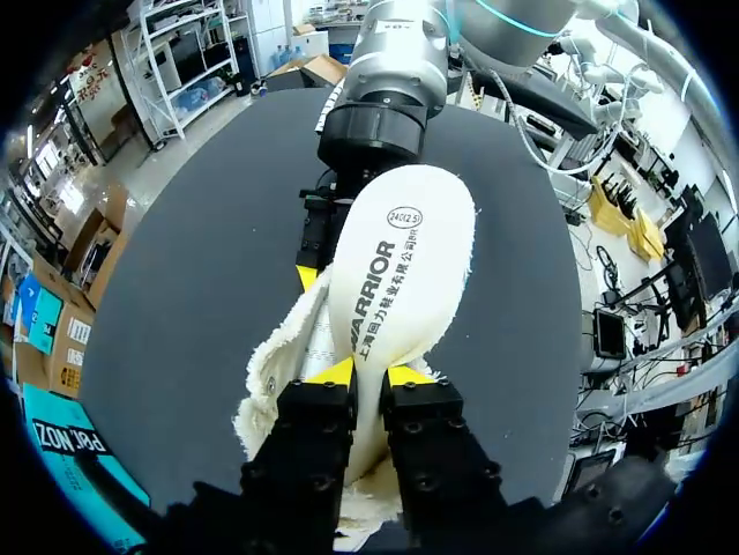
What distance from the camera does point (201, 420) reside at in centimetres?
16.0

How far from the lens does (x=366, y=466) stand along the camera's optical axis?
0.09 metres

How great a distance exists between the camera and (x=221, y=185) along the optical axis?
0.30 metres

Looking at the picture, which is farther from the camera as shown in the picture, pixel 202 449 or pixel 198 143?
pixel 198 143

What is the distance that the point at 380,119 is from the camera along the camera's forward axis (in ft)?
0.38

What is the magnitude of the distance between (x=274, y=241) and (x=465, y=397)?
0.25m

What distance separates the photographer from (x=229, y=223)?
266mm

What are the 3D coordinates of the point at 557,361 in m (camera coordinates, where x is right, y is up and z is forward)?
(0.201, -0.097, 0.195)

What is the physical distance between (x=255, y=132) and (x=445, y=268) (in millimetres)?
460

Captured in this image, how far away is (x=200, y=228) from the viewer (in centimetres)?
26.4

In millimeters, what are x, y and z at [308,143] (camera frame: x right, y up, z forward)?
(-100, 203, 342)

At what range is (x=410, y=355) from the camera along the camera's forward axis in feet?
0.30

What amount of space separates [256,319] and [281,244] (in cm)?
8.6

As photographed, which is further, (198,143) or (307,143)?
(198,143)

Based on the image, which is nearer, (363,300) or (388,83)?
(363,300)

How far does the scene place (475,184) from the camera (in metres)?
0.30

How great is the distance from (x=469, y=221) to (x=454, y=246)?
0.01 meters
